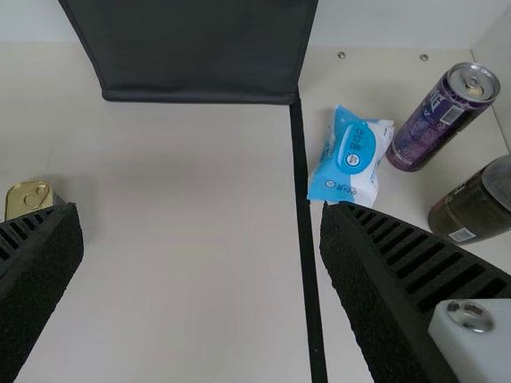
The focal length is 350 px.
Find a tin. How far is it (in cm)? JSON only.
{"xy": [30, 200], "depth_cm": 42.1}
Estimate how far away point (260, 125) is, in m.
0.53
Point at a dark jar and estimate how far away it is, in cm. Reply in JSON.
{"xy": [475, 203], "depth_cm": 38.0}
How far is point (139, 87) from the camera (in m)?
0.52
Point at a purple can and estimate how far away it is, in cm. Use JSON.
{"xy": [441, 118], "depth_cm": 39.7}
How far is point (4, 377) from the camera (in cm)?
7.3
